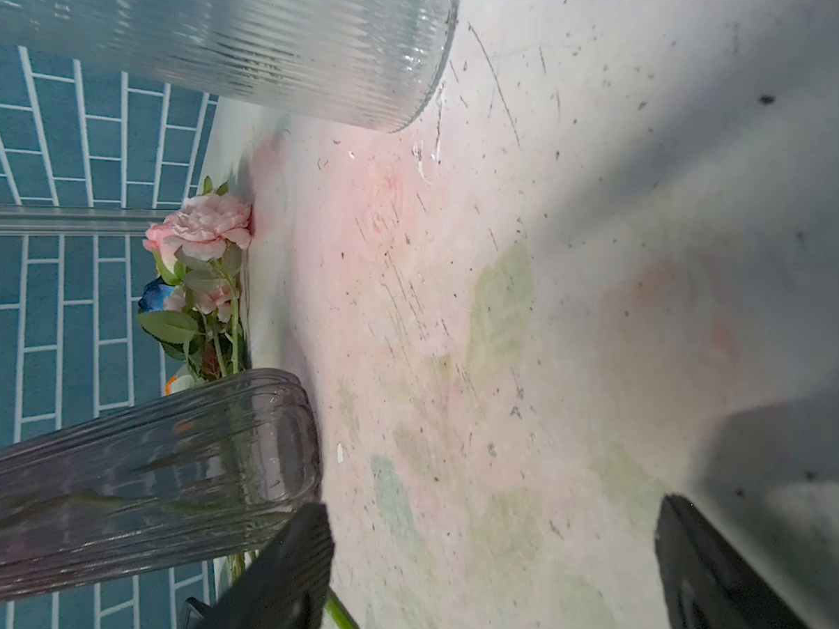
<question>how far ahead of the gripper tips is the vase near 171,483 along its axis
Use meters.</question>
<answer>0.119 m.</answer>
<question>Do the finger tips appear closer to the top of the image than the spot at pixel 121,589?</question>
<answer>Yes.</answer>
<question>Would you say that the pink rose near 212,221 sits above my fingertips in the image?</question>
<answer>Yes.</answer>
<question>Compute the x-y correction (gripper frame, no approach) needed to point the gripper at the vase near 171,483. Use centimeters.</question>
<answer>Left: 17.7 cm and down: 14.2 cm.</answer>
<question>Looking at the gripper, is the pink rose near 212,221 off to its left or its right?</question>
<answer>Left.</answer>
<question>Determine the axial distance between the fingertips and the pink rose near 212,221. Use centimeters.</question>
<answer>31.5 cm.</answer>
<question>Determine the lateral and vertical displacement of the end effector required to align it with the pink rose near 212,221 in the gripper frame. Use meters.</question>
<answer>Left: 0.238 m and down: 0.078 m.</answer>
